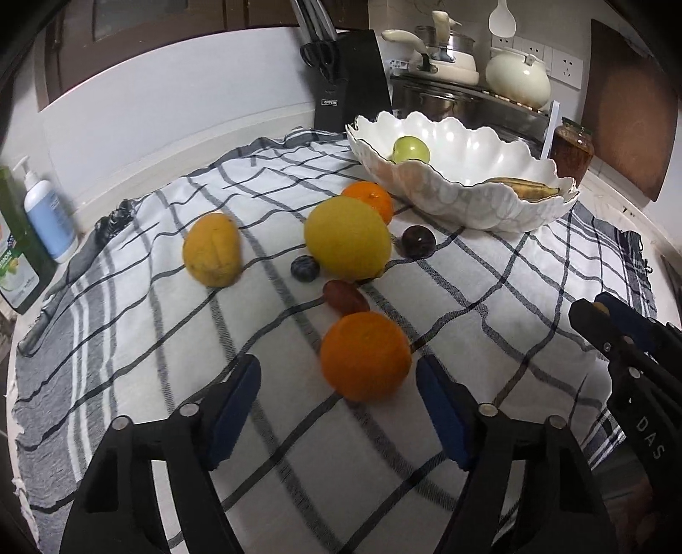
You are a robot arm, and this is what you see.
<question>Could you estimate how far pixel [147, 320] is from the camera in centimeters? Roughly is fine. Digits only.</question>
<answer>17</answer>
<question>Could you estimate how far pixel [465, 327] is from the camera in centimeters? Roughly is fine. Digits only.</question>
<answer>16</answer>
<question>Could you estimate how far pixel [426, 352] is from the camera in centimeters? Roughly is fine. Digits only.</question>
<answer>15</answer>
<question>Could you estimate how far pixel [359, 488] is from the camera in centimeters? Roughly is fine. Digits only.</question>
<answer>10</answer>
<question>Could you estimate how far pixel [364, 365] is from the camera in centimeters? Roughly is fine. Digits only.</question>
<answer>11</answer>
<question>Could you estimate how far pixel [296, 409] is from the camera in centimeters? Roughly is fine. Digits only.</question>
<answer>13</answer>
